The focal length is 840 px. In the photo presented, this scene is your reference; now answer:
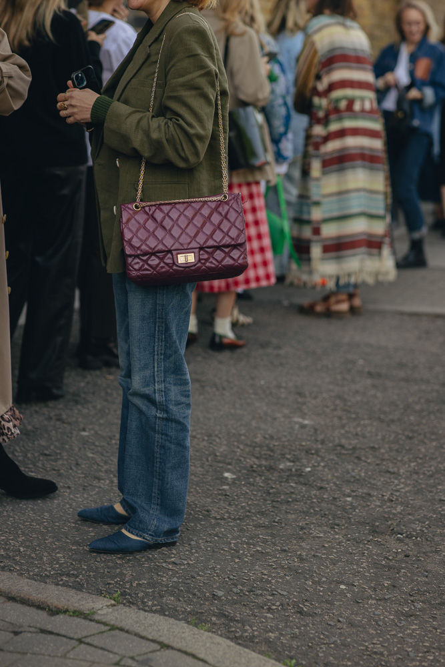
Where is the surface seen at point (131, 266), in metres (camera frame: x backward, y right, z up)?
(-2.57, -0.28, 0.21)

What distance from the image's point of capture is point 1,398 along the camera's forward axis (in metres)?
3.10

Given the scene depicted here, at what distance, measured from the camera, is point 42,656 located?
2133mm

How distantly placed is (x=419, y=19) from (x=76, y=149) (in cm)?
534

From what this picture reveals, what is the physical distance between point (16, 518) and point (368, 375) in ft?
8.57

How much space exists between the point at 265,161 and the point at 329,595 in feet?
10.4

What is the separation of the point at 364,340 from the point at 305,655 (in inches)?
146

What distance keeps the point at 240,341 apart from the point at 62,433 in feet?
5.95

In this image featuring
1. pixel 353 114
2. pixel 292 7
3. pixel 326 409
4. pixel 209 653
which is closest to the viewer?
pixel 209 653

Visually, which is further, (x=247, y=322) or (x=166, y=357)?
(x=247, y=322)

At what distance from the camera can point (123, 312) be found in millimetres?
2809

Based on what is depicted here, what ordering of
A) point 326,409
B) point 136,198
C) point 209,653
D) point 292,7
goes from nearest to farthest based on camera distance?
point 209,653 < point 136,198 < point 326,409 < point 292,7

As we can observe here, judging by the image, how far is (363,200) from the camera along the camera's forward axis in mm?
6176

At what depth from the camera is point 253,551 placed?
2.85m

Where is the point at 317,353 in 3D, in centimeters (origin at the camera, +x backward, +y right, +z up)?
(-548, 62, -13)

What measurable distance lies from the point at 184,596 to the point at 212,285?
9.66 feet

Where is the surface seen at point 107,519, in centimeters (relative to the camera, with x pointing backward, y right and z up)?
(-299, -41, -67)

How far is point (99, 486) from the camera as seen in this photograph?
11.0ft

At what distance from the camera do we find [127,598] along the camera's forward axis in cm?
248

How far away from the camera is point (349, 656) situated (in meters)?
2.26

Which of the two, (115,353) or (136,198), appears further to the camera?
(115,353)

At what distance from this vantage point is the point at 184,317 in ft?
9.11
